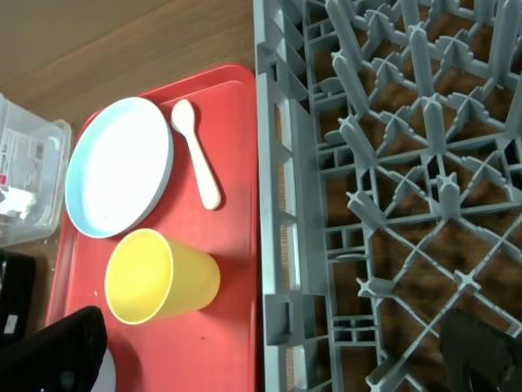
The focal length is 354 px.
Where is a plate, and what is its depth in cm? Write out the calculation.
Position in the image: (124, 163)
Opposite edges: (86, 235), (152, 103)
Apparent size = sqrt((152 - 86)^2 + (235 - 103)^2) = 148 px
Physical size: about 18.4 cm
Distance from the camera = focal length * physical size / apparent size = 354 * 18.4 / 148 = 44.0 cm
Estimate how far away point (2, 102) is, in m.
0.459
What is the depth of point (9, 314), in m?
0.456
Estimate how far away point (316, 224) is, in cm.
29.3
